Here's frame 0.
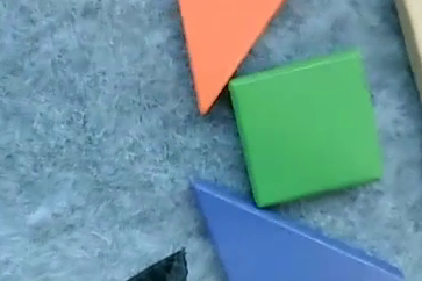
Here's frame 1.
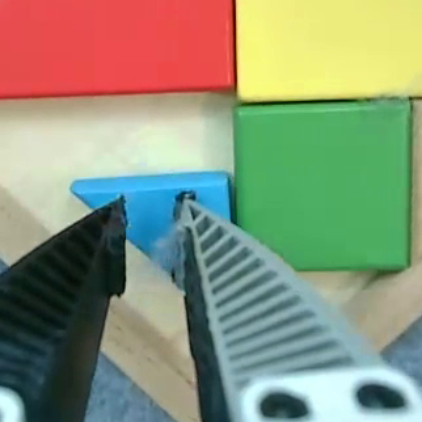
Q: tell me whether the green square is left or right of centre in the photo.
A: right
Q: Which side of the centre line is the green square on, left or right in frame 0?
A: right
